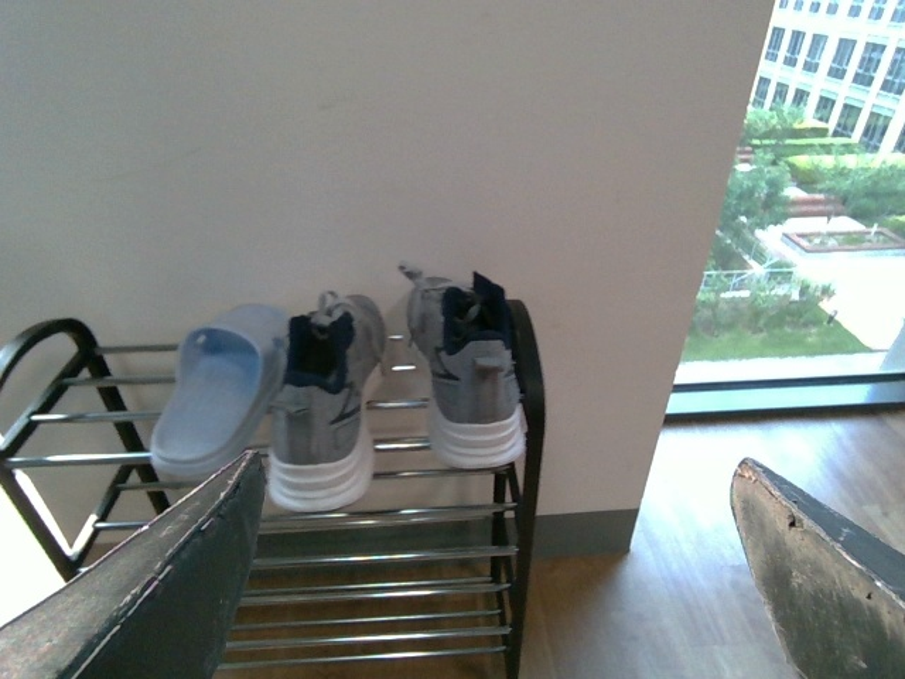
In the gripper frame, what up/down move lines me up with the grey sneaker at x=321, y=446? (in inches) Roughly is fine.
down: 9
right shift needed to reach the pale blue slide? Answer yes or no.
No.
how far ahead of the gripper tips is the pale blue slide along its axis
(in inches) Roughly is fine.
13
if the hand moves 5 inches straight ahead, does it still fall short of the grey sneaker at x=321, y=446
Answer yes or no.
Yes.
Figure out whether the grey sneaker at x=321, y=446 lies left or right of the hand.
left
